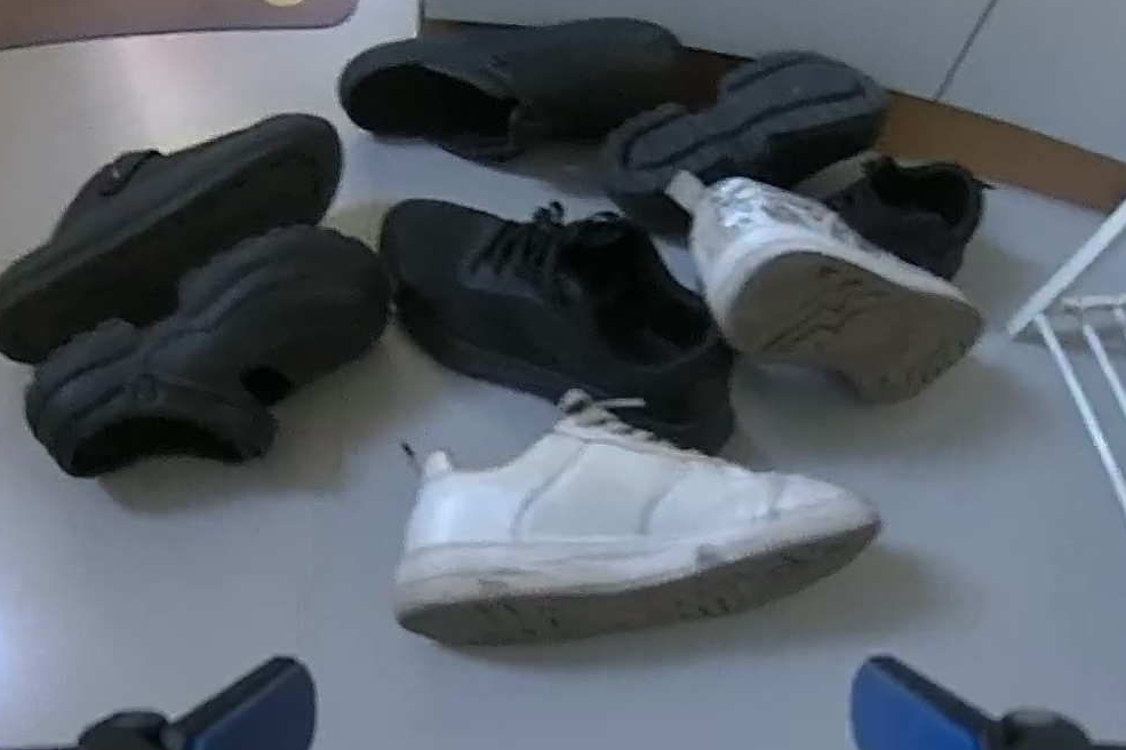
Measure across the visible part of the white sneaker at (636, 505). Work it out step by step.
True size ≈ 24.7 cm
Opposite edges: (404, 538), (822, 480)
Size in pixels = sqrt((822 - 404)^2 + (538 - 480)^2) = 422 px
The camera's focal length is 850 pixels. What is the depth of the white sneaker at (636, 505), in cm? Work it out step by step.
Depth = focal length * true size / size in pixels = 850 * 24.7 / 422 = 49.8 cm
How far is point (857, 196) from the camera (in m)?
0.62
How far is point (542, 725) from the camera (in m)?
0.50
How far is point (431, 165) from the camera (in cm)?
68.5
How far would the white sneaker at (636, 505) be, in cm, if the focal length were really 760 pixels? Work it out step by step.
Depth = focal length * true size / size in pixels = 760 * 24.7 / 422 = 44.5 cm
